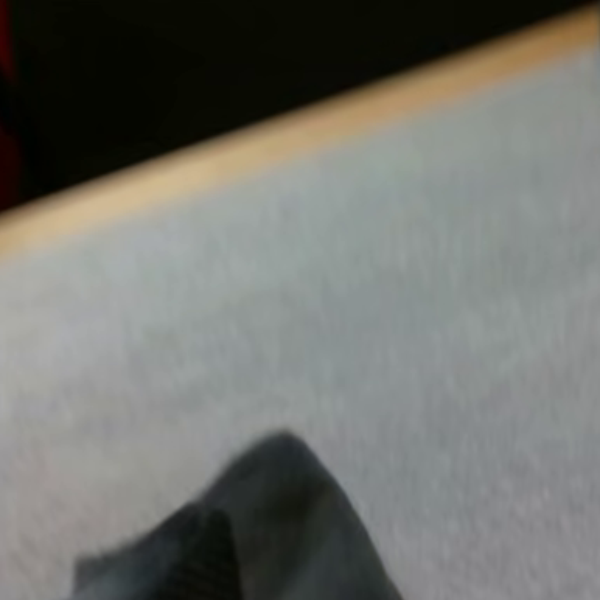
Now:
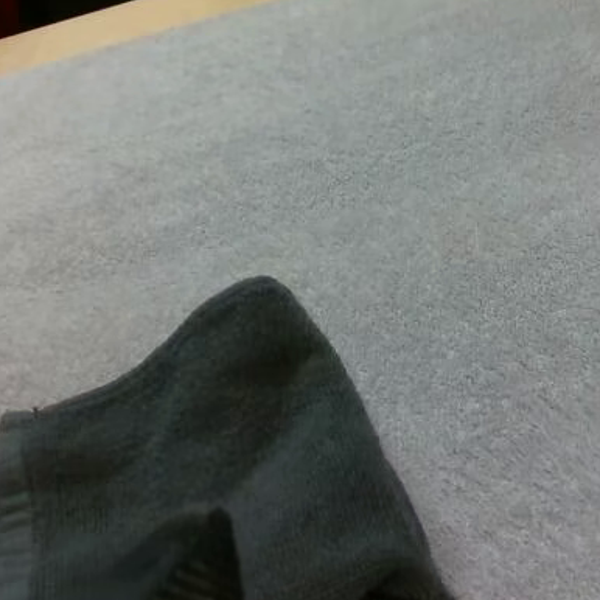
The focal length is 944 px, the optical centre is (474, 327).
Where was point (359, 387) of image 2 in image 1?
[362, 516]
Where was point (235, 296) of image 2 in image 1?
[260, 453]
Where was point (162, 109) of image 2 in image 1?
[178, 276]
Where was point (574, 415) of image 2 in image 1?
[536, 529]
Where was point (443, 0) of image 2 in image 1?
[410, 166]
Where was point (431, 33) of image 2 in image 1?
[402, 197]
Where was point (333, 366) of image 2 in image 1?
[342, 505]
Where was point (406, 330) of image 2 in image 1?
[397, 463]
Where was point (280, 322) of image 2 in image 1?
[298, 472]
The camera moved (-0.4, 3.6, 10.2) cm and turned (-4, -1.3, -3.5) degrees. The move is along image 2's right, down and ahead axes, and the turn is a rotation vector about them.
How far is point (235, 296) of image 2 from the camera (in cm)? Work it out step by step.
Match in image 1: (260, 453)
Lens distortion: small
With the camera's turn undone = (260, 453) rotated by (4, 1.3, 3.5) degrees = (278, 374)
Shift in y = 374 - 296 = 78 px
Pixels from centre = 374 - 327 = 47 px
Depth = (focal length * move down - pixels from centre * move ahead) / shift = (944 * 3.6 - 47 * 10.2) / 78 = (3398.4 - 479.4) / 78 = 2919 / 78 = 37.4 cm
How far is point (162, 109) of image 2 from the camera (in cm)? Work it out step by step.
Match in image 1: (178, 276)
Lens distortion: small
With the camera's turn undone = (178, 276) rotated by (4, 1.3, 3.5) degrees = (205, 193)
Shift in y = 193 - 109 = 84 px
Pixels from centre = 193 - 327 = -134 px
Depth = (focal length * move down - pixels from centre * move ahead) / shift = (944 * 3.6 - (-134) * 10.2) / 84 = (3398.4 - (-1366.8)) / 84 = 4765.2 / 84 = 56.7 cm
